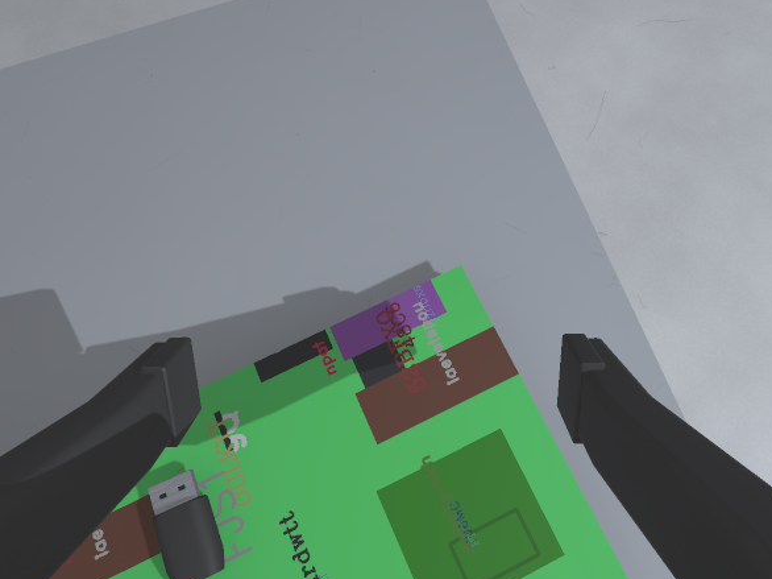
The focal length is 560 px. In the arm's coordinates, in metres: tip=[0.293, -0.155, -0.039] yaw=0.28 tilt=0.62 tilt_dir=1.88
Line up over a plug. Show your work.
Plug: at (186, 530)
Going straight down, the gripper lands at: (390, 389)
Offset right in the image ≈ -0.062 m
Offset up in the image ≈ -0.042 m
Image right, in the arm's axes = (cos(yaw), sin(yaw)) = (cos(0.28), sin(0.28)) = (0.961, 0.276)
Image up, in the arm's axes = (-sin(yaw), cos(yaw)) = (-0.276, 0.961)
Move = offset right × image right + offset up × image up = -0.062 × (0.961, 0.276) + (-0.042) × (-0.276, 0.961) = (-0.048, -0.057) m
Target = tip + move = (0.293, -0.155) + (-0.048, -0.057) = (0.245, -0.212) m
Distance to move = √((-0.048)² + (-0.057)²) = 0.075 m
Lined up to begin with (within 0.02 m)? 0.075 ≥ 0.02, so no
